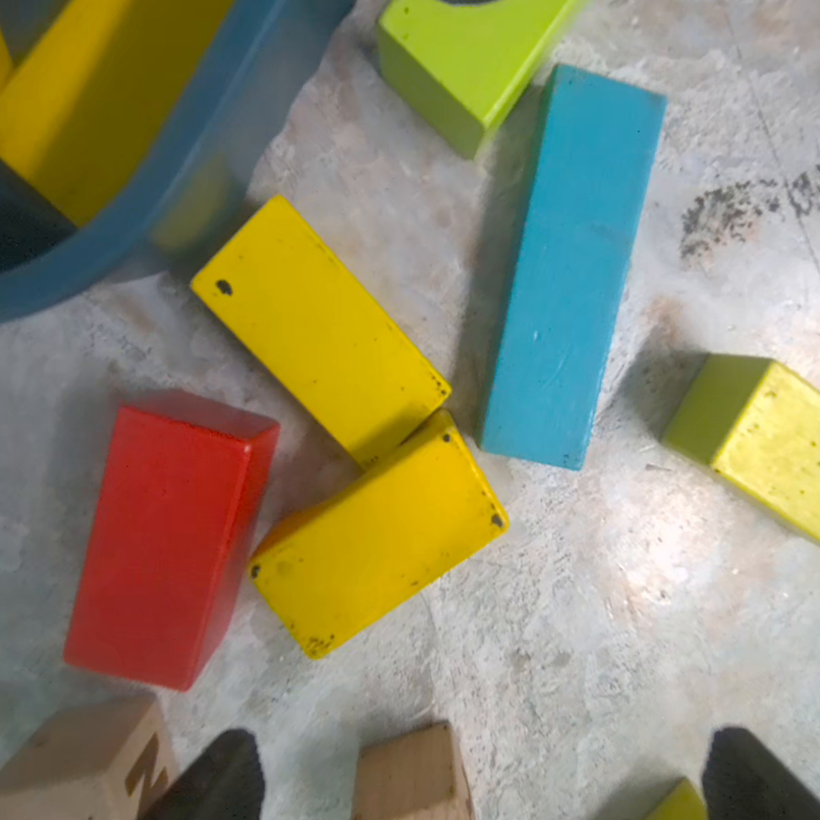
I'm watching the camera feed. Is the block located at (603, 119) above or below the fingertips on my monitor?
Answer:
Above
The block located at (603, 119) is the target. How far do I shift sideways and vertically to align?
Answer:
Right: 1.1 in, then up: 3.4 in
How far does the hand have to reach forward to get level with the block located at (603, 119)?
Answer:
3.5 in
